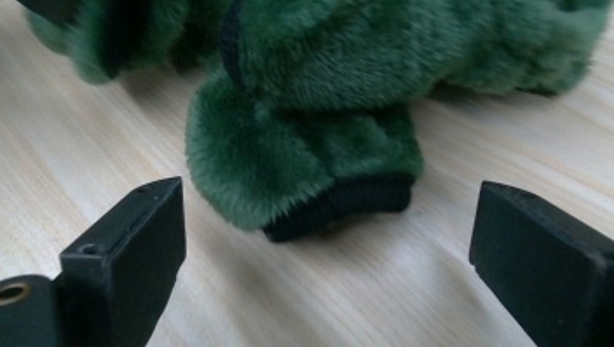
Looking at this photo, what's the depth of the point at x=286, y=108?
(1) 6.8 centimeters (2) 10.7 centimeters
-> 2
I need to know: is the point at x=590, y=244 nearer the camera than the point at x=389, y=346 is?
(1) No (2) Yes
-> 2
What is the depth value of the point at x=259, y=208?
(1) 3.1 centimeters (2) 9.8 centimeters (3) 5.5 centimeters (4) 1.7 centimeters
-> 2
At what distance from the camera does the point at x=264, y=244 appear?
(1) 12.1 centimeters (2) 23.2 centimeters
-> 1
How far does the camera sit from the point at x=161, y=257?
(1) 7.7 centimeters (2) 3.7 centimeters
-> 1
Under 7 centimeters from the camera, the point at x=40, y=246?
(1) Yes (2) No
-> 2
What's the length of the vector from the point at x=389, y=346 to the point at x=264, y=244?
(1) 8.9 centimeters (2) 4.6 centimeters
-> 2
